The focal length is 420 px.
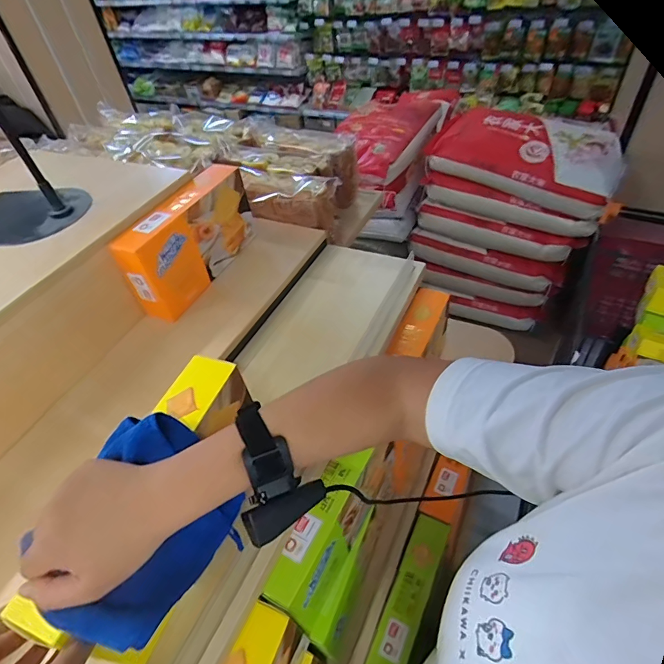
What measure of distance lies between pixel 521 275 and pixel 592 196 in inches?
16.33

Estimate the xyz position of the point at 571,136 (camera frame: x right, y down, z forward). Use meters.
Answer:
(0.787, -0.643, 1.379)

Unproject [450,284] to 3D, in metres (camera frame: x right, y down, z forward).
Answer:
(0.547, -0.222, 1.942)

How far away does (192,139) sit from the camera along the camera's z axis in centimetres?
103.9

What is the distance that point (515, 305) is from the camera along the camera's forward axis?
1.853 metres

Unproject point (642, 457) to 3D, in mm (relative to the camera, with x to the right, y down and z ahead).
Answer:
(160, 65, 217)

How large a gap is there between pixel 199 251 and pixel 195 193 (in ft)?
0.307

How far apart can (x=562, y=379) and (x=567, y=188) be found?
4.541 feet

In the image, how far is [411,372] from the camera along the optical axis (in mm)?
369

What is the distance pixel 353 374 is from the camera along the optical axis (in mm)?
359

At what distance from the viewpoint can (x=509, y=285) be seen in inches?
70.29

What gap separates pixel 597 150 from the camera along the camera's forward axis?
4.401ft

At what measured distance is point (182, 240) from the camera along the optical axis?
0.647 meters

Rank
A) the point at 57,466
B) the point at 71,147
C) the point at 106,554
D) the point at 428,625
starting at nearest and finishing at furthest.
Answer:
the point at 106,554 → the point at 57,466 → the point at 428,625 → the point at 71,147

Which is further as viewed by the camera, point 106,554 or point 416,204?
point 416,204

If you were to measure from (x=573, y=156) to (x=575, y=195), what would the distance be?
13.6cm

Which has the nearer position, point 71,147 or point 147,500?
point 147,500

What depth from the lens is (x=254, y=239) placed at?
0.821 metres

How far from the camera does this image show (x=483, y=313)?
1.958 meters

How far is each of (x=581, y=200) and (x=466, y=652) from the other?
4.987 ft

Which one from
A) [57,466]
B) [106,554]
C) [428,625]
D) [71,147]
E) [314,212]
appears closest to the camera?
[106,554]

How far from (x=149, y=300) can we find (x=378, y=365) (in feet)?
1.419

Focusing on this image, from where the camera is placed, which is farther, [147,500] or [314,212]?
[314,212]
